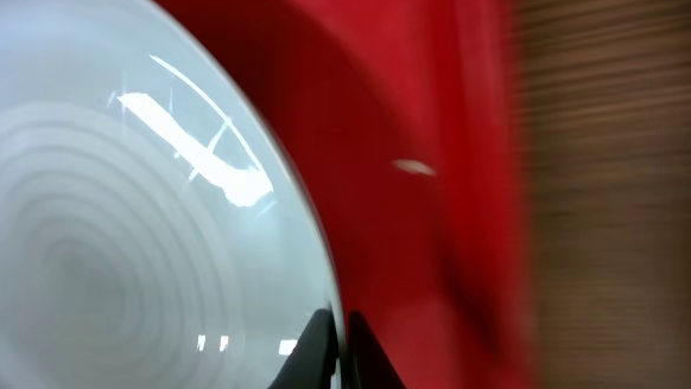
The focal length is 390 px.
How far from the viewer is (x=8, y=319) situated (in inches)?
5.23

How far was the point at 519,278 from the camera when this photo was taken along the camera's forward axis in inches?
3.78

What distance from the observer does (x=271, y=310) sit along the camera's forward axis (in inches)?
4.18

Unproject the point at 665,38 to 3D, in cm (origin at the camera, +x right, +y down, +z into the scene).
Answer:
(6.4, -3.1, 7.7)

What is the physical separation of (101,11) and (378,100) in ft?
0.248

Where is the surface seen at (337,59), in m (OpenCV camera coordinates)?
(-0.002, -0.031, 0.087)

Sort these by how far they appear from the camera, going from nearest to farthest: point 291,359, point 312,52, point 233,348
point 291,359 < point 312,52 < point 233,348

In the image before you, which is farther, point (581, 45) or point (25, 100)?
point (25, 100)

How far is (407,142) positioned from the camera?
0.089 meters

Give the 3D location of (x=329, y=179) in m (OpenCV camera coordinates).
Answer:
(-0.004, -0.004, 0.098)

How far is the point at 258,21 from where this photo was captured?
0.092 m

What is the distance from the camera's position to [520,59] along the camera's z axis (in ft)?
0.274

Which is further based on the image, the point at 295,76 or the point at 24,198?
the point at 24,198

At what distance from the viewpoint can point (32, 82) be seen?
104 mm

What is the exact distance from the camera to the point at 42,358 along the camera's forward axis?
13.3 cm

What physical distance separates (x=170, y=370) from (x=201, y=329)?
19mm

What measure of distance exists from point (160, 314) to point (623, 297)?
0.124 metres

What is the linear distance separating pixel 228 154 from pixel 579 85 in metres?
0.083

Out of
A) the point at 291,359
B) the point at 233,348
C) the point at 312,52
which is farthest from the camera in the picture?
the point at 233,348

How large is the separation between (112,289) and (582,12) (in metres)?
0.143

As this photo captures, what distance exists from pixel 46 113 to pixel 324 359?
10.3 cm

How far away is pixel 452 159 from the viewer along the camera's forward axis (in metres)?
0.089
